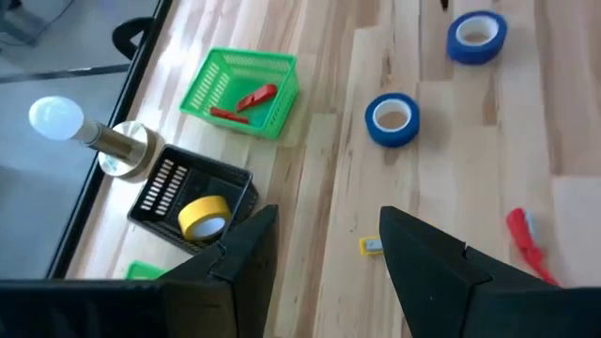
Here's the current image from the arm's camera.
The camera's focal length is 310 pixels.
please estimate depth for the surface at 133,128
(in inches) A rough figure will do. 20in
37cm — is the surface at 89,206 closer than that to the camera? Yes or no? no
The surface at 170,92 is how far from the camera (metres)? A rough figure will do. 0.54m
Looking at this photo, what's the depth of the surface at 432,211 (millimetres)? 326mm
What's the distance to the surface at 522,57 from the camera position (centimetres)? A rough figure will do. 36cm
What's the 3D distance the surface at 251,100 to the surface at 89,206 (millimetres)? 323mm
